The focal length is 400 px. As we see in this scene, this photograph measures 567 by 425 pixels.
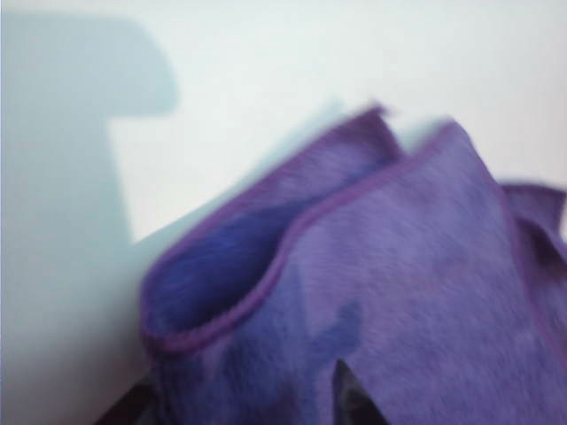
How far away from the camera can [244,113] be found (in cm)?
14.4

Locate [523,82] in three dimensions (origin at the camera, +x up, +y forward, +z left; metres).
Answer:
(0.061, 0.188, -0.108)

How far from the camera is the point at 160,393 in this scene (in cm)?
8.7

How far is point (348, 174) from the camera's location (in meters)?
0.144

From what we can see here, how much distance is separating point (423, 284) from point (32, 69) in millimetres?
150

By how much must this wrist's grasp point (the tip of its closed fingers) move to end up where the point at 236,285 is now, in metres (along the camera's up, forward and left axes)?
(0.015, 0.031, 0.008)

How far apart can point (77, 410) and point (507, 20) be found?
0.760ft

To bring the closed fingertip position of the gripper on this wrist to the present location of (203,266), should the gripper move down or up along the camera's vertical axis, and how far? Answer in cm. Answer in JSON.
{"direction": "up", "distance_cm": 2.2}

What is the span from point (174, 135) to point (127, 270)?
4.8cm

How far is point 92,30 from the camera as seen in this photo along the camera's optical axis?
0.126m

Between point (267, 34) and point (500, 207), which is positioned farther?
point (500, 207)

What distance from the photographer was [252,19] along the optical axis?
0.142 meters

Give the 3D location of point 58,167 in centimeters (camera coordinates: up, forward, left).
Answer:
(1.4, 12.5, 7.2)

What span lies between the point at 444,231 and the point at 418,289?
2.4 cm

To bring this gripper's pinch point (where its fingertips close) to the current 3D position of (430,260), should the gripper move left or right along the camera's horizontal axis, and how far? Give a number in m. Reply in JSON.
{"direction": "right", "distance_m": 0.062}

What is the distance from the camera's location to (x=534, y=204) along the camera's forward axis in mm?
184

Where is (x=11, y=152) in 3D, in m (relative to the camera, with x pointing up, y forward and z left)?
(0.018, 0.121, 0.084)

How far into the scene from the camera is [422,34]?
16.7 centimetres

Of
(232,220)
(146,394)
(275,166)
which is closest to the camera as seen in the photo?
(146,394)

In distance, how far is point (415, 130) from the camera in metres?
0.169

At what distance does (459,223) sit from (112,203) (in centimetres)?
12.7

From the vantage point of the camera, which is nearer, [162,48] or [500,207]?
[162,48]

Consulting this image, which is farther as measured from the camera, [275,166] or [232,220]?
[275,166]

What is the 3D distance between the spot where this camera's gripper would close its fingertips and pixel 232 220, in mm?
49

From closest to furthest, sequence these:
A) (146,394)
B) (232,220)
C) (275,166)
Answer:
1. (146,394)
2. (232,220)
3. (275,166)

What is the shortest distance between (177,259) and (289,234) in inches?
1.38

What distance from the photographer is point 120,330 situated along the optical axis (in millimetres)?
134
